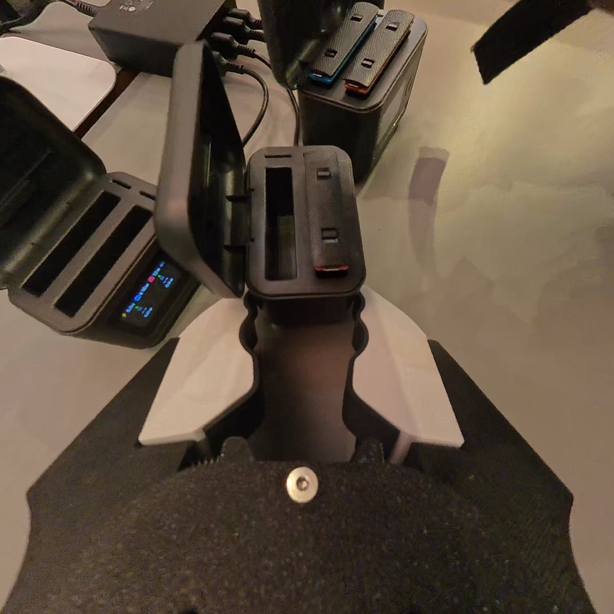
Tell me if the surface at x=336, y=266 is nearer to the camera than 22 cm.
Yes.
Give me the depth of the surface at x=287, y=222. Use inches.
5.0 in or so.
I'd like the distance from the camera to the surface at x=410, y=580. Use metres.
It's roughly 0.039 m from the lens.
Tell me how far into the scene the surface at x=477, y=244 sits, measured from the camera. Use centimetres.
About 15.3 cm.
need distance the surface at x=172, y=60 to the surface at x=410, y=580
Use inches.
Straight line: 12.3 in.
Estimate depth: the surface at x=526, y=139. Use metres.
Roughly 0.172 m.
